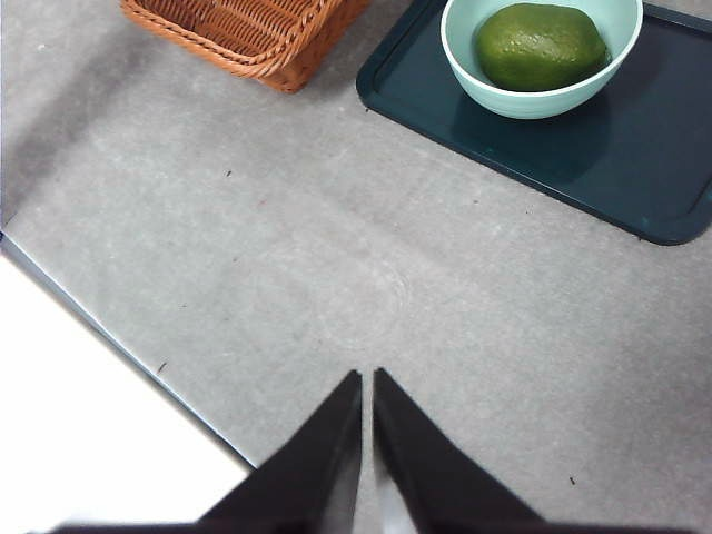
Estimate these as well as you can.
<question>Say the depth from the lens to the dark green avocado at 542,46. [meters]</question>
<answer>From the lens, the dark green avocado at 542,46 is about 0.316 m away.</answer>
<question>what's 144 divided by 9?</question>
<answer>144 divided by 9 is 16.</answer>
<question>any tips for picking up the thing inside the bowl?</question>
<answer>Grip it gently around its sides so it doesn't bruise, and lift it straight up clear of the rim.</answer>
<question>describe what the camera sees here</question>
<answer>A grey tabletop with a wicker basket and a dark tray holding a light green bowl with a green fruit in it, plus a dark gripper at the bottom edge.</answer>
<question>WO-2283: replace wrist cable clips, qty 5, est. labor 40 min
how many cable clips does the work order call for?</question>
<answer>It calls for 5 cable clips.</answer>
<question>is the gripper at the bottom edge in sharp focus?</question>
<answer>No, it's blurry</answer>
